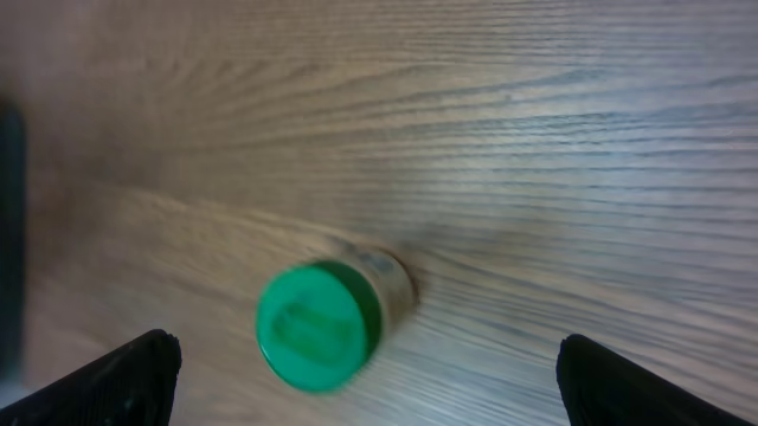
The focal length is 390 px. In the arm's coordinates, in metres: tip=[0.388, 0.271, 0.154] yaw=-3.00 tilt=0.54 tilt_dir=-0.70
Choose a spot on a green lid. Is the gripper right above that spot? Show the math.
Green lid: pixel (320, 309)
Spot straight below the gripper: (471, 258)
Offset right in the picture ~ -0.061 m
Offset up in the picture ~ -0.017 m
Picture right, in the arm's axes = (cos(yaw), sin(yaw)) = (cos(-3.00), sin(-3.00)) = (-0.990, -0.141)
Picture up, in the arm's axes = (-sin(yaw), cos(yaw)) = (0.141, -0.990)
Move = offset right * picture right + offset up * picture up = -0.061 * (-0.990, -0.141) + (-0.017) * (0.141, -0.990) = (0.058, 0.025) m
Goal = tip + move = (0.388, 0.271) + (0.058, 0.025) = (0.446, 0.296) m
Length of the move = sqrt(0.058**2 + 0.025**2) = 0.063 m
Lined up (within 0.02 m)? 0.063 >= 0.02, so no
